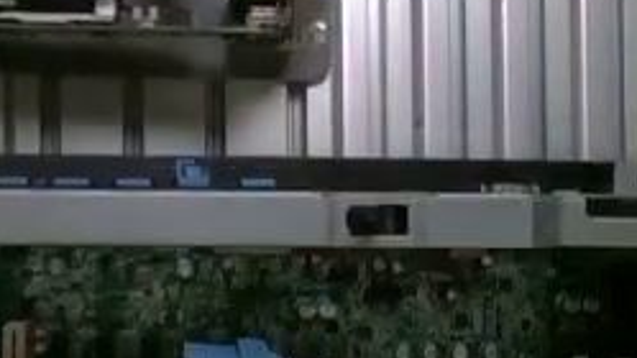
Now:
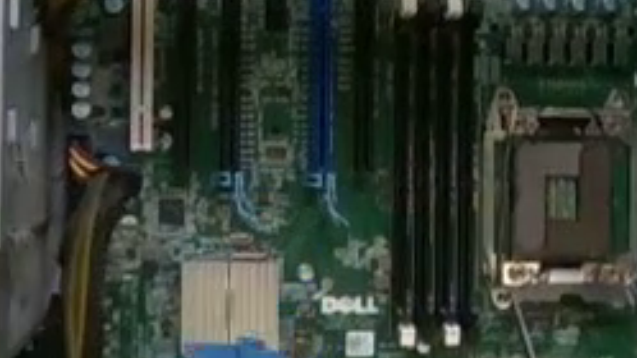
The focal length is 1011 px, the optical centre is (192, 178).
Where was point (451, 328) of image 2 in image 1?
out of view
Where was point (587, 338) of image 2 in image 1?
out of view
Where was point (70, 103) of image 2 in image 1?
out of view
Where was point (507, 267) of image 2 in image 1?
out of view
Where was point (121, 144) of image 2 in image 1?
out of view
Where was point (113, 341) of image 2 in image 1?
out of view
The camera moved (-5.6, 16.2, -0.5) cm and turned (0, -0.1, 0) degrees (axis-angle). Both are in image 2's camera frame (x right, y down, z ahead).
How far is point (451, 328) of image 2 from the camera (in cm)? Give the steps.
In image 1: out of view, so can't triangulate
Depth by eye ≈ 45.1 cm
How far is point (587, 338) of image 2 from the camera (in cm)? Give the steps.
In image 1: out of view, so can't triangulate
Depth by eye ≈ 47.2 cm
